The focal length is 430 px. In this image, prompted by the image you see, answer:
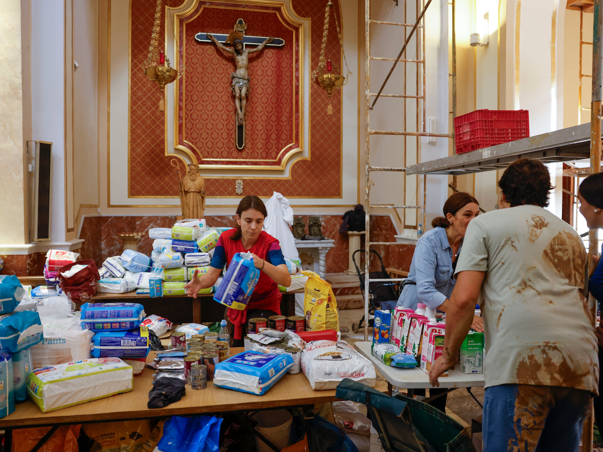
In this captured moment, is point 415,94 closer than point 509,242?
No

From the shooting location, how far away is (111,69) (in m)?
6.67

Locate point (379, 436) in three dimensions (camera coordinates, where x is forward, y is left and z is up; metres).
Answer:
(1.61, -0.29, -0.78)

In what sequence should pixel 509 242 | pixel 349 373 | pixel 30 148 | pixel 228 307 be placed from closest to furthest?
1. pixel 509 242
2. pixel 349 373
3. pixel 228 307
4. pixel 30 148

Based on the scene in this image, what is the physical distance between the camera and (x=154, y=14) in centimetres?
683

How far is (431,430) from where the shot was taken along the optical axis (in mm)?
1464

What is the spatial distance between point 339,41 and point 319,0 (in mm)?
762

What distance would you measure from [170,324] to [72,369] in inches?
65.0

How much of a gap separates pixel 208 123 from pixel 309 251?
2643mm

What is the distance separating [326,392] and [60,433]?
3.55ft

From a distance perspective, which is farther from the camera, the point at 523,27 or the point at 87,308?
the point at 523,27

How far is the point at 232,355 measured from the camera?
2.21m

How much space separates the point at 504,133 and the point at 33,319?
321cm

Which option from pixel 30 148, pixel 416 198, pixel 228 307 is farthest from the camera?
pixel 416 198

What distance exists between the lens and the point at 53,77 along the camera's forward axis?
437cm

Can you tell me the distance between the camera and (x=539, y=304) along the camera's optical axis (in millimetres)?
1353

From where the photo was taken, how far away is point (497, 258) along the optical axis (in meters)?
1.42

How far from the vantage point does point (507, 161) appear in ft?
11.1

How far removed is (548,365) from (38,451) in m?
1.94

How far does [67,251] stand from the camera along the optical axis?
3806 mm

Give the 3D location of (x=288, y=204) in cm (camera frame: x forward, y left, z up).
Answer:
(552, 17, 27)

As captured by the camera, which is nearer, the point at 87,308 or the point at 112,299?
the point at 87,308

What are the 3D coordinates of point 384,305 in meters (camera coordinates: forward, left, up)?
(3.81, -0.73, -0.69)
